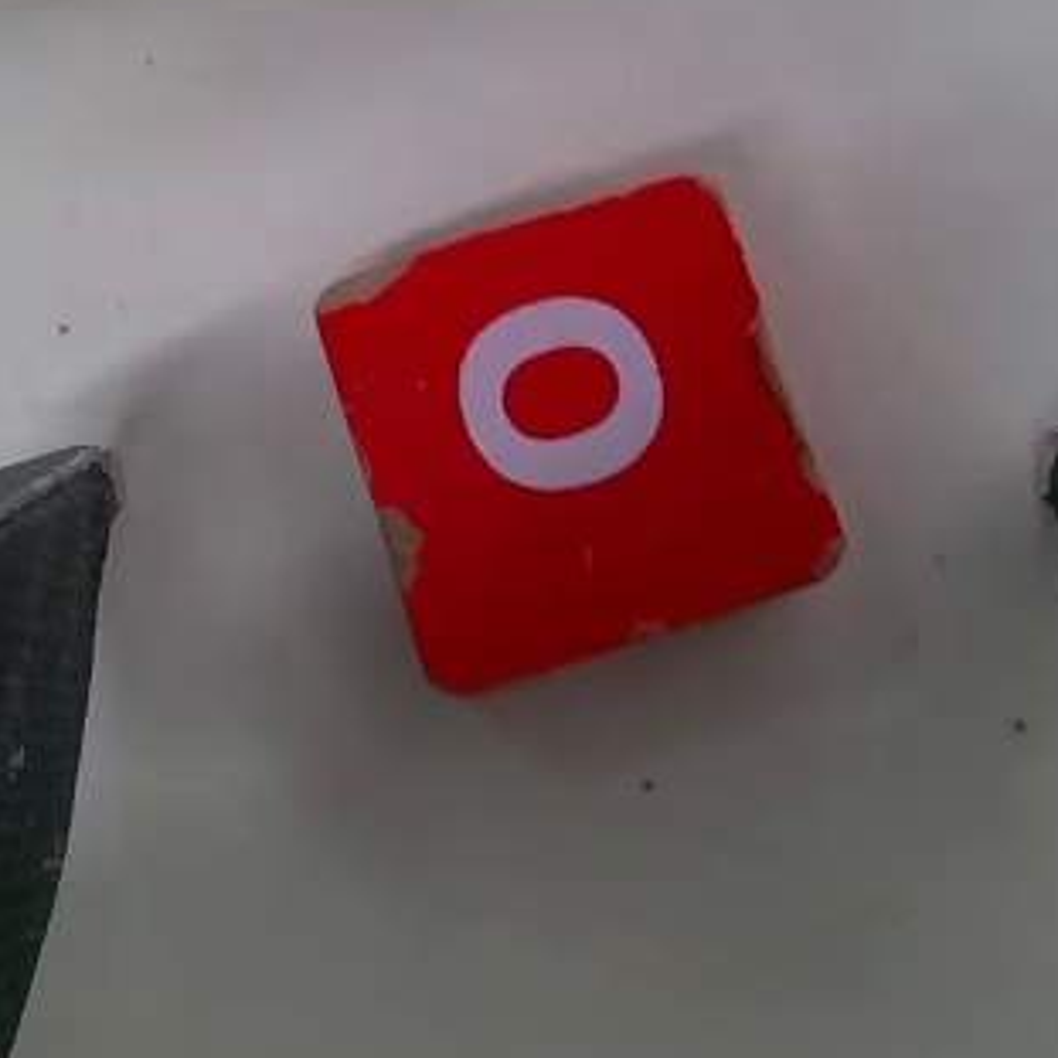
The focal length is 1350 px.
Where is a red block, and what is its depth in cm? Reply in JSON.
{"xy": [569, 416], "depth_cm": 10.0}
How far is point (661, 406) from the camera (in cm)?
9.9
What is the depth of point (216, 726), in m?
0.105
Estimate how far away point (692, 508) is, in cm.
9.8
